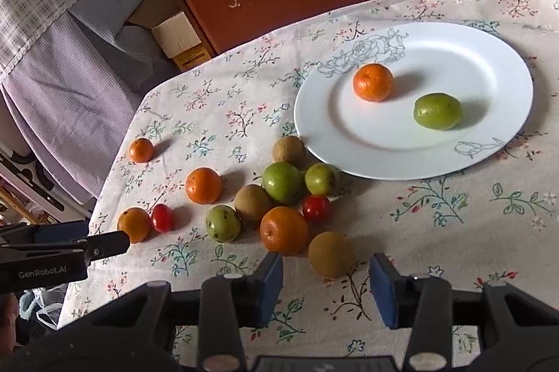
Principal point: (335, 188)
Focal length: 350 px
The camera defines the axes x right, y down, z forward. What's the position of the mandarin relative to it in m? (-0.025, 0.033, 0.219)
